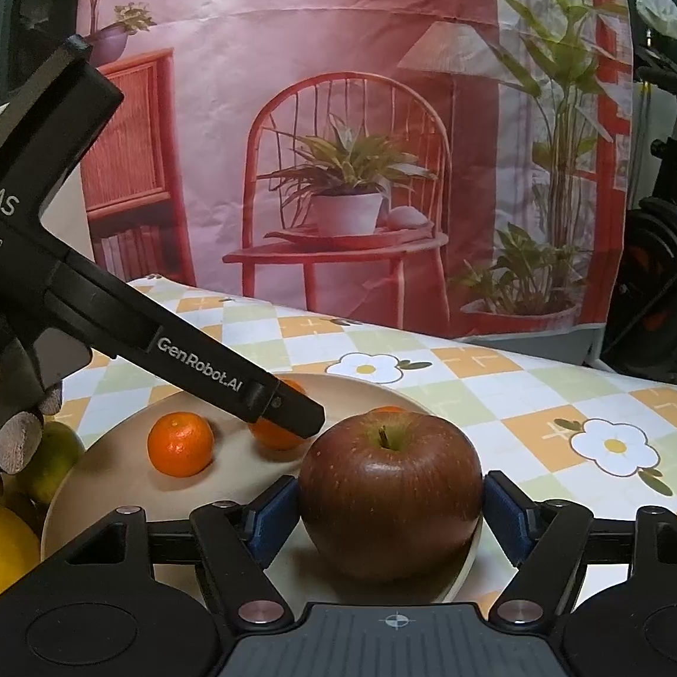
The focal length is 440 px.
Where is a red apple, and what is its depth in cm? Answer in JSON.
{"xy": [390, 487], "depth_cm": 11.9}
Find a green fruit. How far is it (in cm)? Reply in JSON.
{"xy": [59, 450], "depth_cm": 17.7}
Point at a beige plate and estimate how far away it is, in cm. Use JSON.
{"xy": [115, 474], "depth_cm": 19.7}
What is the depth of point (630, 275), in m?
1.086
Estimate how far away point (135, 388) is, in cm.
30.0
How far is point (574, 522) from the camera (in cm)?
8.6
